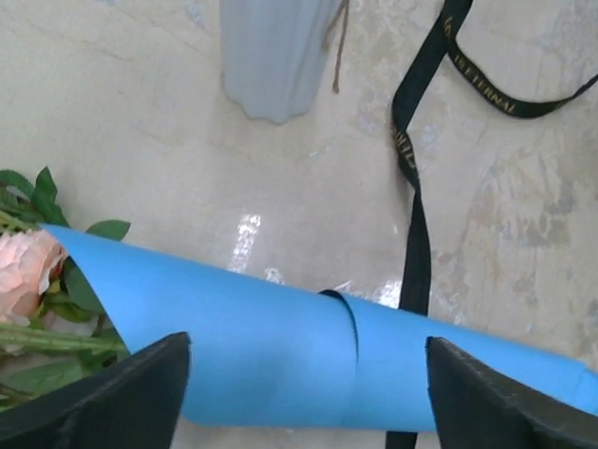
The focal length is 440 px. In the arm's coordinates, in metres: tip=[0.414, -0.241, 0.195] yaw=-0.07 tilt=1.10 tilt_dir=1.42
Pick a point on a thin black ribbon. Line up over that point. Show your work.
Thin black ribbon: at (439, 44)
Where the gripper would land: (284, 360)
Error right in the image ~ 0.145 m
Error up in the image ~ 0.304 m
Image right, in the arm's axes = (cos(yaw), sin(yaw)) = (cos(-0.07), sin(-0.07)) = (0.998, -0.070)
Image up, in the arm's axes = (-sin(yaw), cos(yaw)) = (0.070, 0.998)
Move = error right * image right + error up * image up = 0.145 * (0.998, -0.070) + 0.304 * (0.070, 0.998) = (0.166, 0.293) m
New position = tip + move = (0.414, -0.241) + (0.166, 0.293) = (0.580, 0.052) m
Length of the move = sqrt(0.166**2 + 0.293**2) = 0.337 m
Lined up before the move (within 0.02 m)? 0.337 >= 0.02, so no
